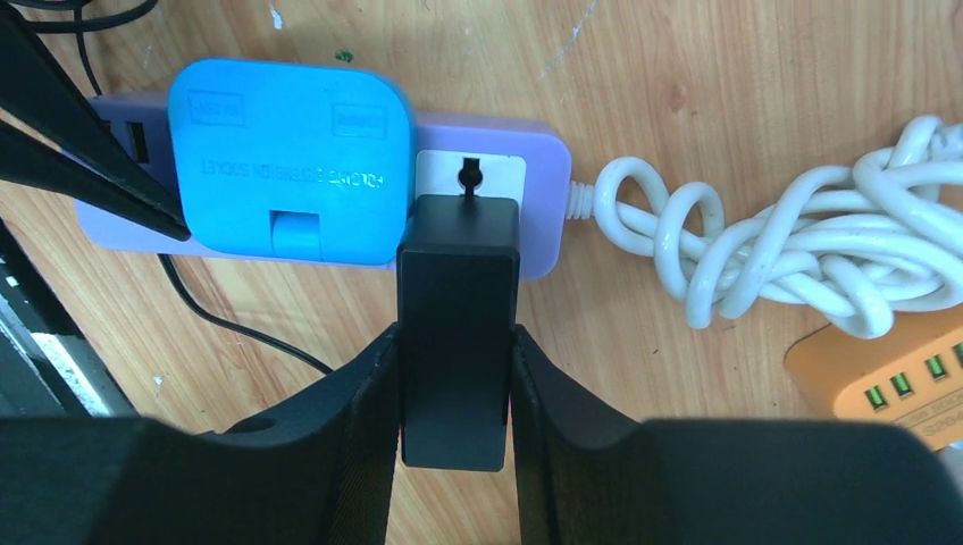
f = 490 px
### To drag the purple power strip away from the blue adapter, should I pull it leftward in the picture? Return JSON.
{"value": "no"}

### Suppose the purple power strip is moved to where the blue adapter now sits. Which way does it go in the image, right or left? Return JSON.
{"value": "left"}

